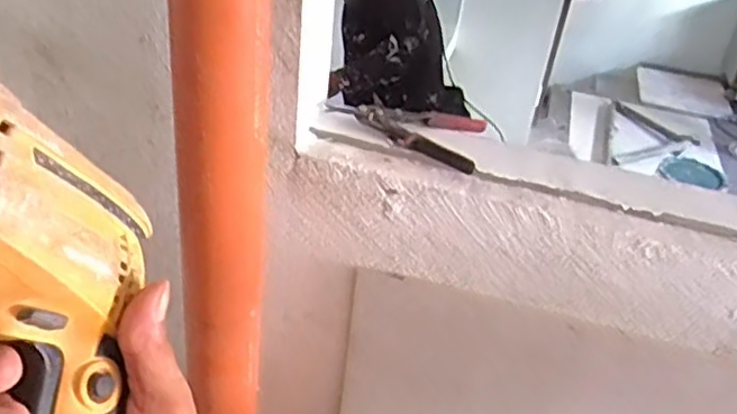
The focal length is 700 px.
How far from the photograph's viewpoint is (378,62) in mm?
1788

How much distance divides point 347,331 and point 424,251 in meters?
0.213

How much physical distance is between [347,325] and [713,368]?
53.4cm

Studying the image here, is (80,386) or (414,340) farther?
(414,340)

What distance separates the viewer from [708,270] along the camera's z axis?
2.934ft

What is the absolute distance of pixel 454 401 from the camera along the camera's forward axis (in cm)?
114.4

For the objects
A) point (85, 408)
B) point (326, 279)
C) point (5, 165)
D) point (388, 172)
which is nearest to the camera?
point (5, 165)

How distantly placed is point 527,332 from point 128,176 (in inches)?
25.53

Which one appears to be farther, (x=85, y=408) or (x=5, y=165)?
(x=85, y=408)

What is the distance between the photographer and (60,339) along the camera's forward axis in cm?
29.5

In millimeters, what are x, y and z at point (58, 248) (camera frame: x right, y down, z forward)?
(-123, 17, 281)

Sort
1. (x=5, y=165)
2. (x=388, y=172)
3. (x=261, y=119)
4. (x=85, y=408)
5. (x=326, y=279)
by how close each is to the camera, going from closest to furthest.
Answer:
(x=5, y=165), (x=85, y=408), (x=261, y=119), (x=388, y=172), (x=326, y=279)

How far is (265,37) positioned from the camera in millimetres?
761

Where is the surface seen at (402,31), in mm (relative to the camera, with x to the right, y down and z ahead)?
(87, -442, 1769)

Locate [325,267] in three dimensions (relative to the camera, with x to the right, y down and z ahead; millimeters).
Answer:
(-66, 92, 1071)

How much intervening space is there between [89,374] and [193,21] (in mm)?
510

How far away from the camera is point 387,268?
1040 mm

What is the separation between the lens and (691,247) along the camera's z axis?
913 mm

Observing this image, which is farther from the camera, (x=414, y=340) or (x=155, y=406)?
(x=414, y=340)

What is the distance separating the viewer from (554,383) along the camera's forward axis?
106.5 cm

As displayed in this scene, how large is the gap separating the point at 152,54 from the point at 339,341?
0.528 metres

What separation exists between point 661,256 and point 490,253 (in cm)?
22.0

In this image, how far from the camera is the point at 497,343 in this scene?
3.466ft
